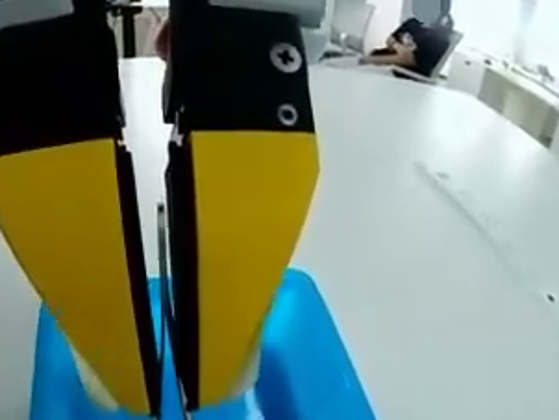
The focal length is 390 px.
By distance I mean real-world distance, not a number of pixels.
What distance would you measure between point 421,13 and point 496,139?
1.67m

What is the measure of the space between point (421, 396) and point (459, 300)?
10.1 cm

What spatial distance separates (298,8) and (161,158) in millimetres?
320

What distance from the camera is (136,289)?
0.06 meters

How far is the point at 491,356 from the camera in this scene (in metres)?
0.23

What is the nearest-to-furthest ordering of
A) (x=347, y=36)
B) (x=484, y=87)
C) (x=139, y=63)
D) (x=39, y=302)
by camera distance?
(x=39, y=302) → (x=139, y=63) → (x=484, y=87) → (x=347, y=36)

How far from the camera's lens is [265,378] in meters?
0.18

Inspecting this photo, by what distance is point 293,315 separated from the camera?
0.18 meters

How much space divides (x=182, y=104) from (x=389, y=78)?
93.6cm

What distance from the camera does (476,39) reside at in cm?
350.9

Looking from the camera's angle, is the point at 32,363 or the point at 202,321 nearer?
the point at 202,321

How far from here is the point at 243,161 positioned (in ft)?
0.19

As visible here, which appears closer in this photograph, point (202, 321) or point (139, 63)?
point (202, 321)

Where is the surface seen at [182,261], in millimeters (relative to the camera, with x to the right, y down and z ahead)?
(-15, 8, 60)

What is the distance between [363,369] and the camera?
0.681 ft

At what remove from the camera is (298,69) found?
6.3 centimetres

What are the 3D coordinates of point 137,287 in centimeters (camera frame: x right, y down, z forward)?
(-2.1, 1.2, 5.6)

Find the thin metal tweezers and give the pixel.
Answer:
(160, 259)
